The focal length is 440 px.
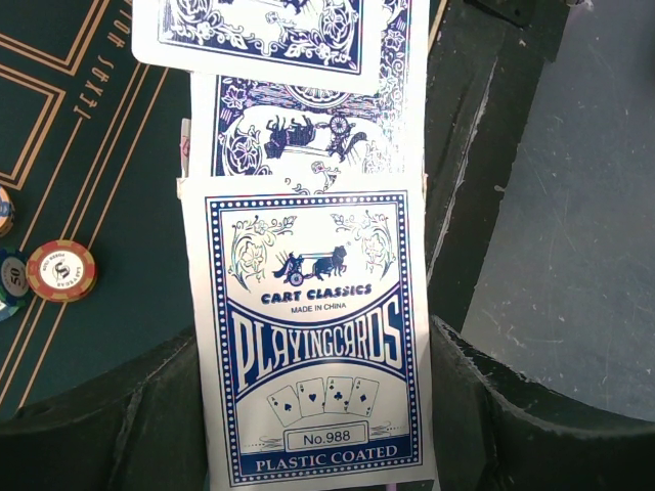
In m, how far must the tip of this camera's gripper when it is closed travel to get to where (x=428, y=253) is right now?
0.26

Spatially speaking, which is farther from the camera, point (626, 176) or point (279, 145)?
point (626, 176)

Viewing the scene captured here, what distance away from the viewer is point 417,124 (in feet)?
0.40

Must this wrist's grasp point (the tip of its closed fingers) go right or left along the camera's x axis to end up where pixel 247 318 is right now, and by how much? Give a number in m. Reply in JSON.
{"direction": "left", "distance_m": 0.019}

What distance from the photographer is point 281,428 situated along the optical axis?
0.07 metres

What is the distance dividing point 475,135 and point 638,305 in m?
0.25

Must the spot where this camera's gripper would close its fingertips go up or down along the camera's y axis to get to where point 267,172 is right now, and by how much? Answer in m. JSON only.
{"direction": "up", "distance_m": 0.044}

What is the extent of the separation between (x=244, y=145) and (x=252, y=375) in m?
0.06

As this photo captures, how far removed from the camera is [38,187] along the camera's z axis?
0.32m

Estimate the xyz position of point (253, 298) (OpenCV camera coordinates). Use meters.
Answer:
(-0.019, 0.013, 0.113)

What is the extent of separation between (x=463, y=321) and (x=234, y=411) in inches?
13.80

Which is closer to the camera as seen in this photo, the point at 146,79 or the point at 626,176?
the point at 146,79

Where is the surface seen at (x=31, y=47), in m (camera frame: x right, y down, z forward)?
(-0.213, -0.142, 0.324)

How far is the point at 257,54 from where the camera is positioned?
0.369 ft

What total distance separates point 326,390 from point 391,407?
0.04 m

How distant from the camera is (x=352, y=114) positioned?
118 millimetres

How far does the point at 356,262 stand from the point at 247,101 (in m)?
0.05

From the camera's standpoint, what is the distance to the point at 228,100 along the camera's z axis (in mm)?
111

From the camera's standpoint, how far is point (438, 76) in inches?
15.77

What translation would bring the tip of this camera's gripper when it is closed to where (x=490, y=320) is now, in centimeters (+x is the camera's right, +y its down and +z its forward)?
(15.2, 4.4, 25.0)

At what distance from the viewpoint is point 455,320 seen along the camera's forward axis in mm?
389

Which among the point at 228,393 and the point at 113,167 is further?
the point at 113,167

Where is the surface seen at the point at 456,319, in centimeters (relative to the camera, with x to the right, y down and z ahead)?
(11.7, 6.7, 39.0)

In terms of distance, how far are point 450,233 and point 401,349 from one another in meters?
0.29

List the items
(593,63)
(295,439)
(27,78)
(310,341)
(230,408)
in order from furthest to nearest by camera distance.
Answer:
1. (593,63)
2. (27,78)
3. (310,341)
4. (295,439)
5. (230,408)

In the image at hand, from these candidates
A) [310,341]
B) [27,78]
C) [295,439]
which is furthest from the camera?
[27,78]

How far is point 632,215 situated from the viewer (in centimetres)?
44.3
